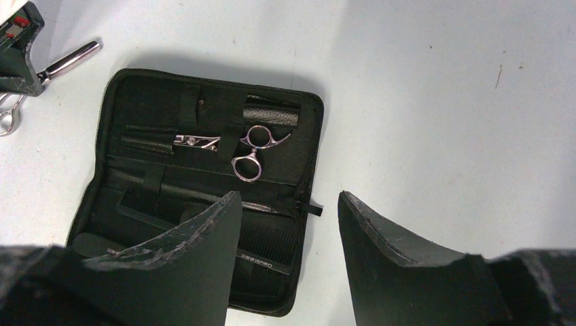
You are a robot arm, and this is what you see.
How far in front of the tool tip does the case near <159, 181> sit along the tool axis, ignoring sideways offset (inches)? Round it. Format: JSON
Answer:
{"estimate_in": 3}
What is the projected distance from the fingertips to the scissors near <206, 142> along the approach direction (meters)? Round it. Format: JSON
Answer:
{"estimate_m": 0.12}
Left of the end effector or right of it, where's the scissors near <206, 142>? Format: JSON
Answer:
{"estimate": "left"}
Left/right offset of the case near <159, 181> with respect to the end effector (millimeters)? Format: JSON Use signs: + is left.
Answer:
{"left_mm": 130}
